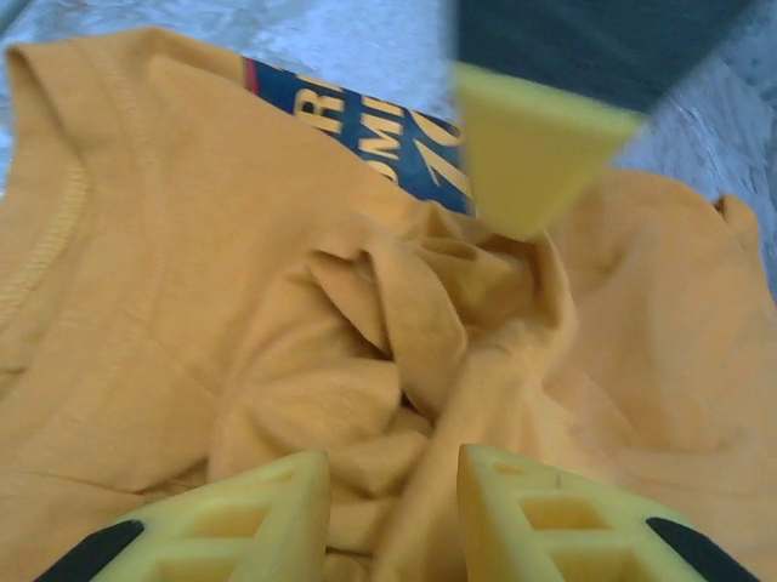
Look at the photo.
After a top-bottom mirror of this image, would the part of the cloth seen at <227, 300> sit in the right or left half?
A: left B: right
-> A
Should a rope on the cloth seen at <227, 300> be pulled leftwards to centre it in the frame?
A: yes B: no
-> B
